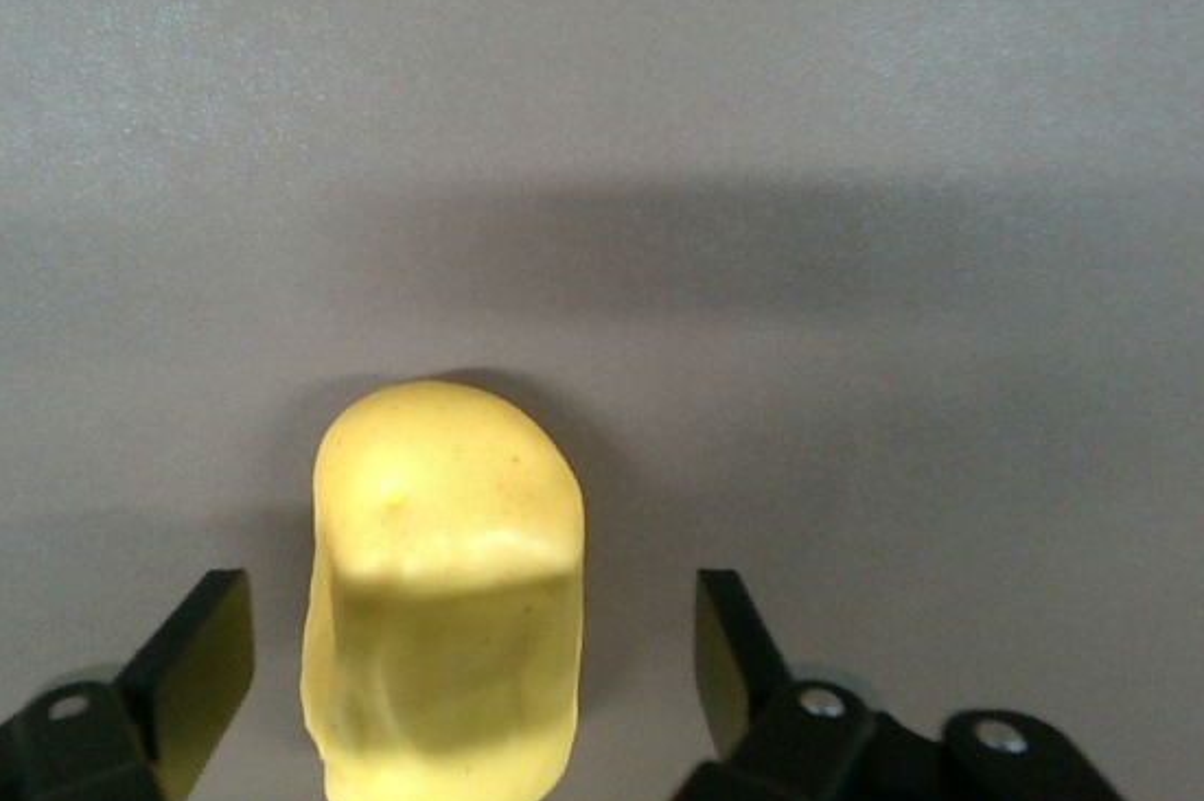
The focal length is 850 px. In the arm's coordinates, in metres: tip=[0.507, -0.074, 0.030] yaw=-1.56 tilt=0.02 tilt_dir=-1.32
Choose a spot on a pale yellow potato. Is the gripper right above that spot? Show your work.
Pale yellow potato: pixel (445, 616)
Where the gripper would land: (474, 634)
Error right in the image ≈ -0.005 m
Error up in the image ≈ 0.009 m
Image right, in the arm's axes = (cos(yaw), sin(yaw)) = (cos(-1.56), sin(-1.56)) = (0.011, -1.000)
Image up, in the arm's axes = (-sin(yaw), cos(yaw)) = (1.000, 0.011)
Move = error right * image right + error up * image up = -0.005 * (0.011, -1.000) + 0.009 * (1.000, 0.011) = (0.009, 0.005) m
Target = tip + move = (0.507, -0.074) + (0.009, 0.005) = (0.516, -0.069) m
Length of the move = sqrt(0.009^2 + 0.005^2) = 0.010 m
Lined up (within 0.02 m)? 0.010 < 0.02, so yes
